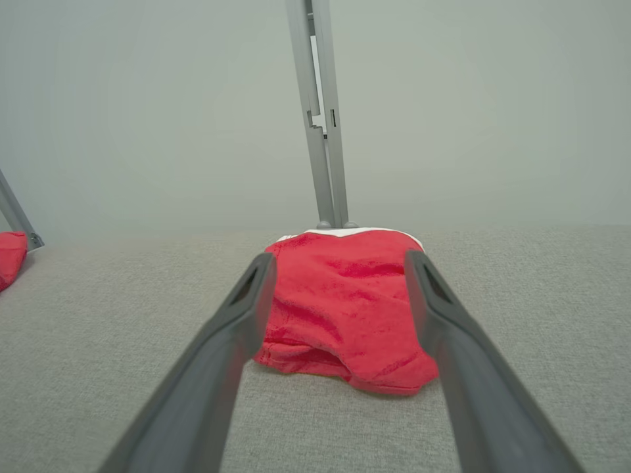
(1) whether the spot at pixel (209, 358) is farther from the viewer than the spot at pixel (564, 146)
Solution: nope
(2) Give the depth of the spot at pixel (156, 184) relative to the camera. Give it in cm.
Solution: around 88.3 centimeters
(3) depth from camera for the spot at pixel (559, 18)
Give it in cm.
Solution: around 51.3 centimeters
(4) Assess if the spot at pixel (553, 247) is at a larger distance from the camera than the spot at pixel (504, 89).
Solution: nope
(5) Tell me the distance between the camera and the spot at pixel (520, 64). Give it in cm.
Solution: around 55.8 centimeters
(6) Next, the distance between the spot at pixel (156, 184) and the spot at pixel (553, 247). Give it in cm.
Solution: around 88.6 centimeters
